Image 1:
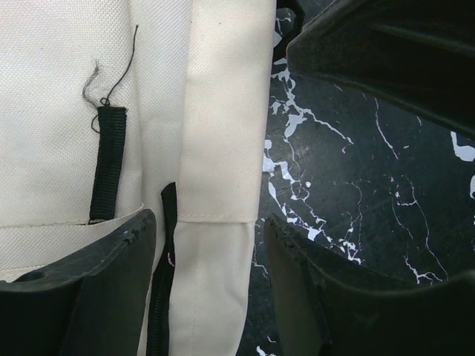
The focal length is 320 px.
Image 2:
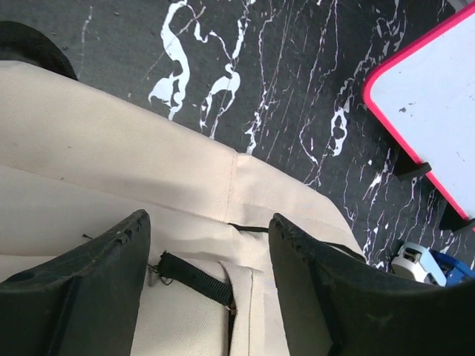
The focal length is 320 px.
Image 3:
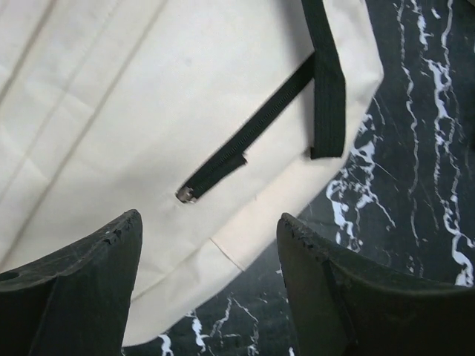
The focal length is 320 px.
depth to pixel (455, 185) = 37.4 centimeters
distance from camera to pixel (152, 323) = 26.2 centimeters
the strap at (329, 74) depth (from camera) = 22.4 centimeters
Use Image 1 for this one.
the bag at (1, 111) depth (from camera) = 11.0 centimeters
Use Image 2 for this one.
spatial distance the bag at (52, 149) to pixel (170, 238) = 7.3 centimeters
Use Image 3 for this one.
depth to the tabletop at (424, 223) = 36.8 centimeters
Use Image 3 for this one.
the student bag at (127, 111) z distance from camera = 21.4 centimeters
